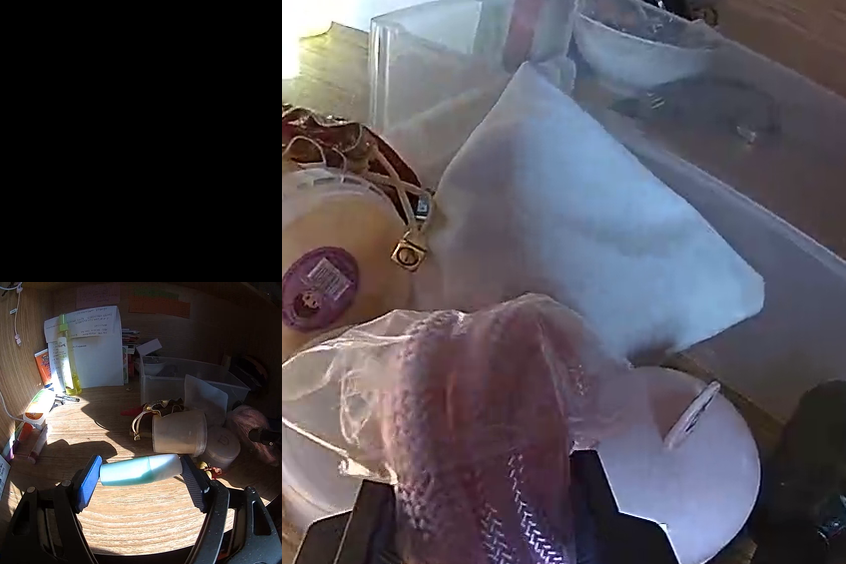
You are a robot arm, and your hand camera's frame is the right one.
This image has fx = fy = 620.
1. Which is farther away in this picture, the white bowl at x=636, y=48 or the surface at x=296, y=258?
The white bowl at x=636, y=48 is farther.
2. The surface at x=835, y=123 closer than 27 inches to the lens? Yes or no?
yes
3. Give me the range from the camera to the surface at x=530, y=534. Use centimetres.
9.5 centimetres, roughly.
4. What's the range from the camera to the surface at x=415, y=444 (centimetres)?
10.1 centimetres from the camera.
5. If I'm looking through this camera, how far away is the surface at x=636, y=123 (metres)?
About 0.366 metres from the camera.
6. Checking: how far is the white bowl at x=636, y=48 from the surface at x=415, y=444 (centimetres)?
Just about 30.2 centimetres.
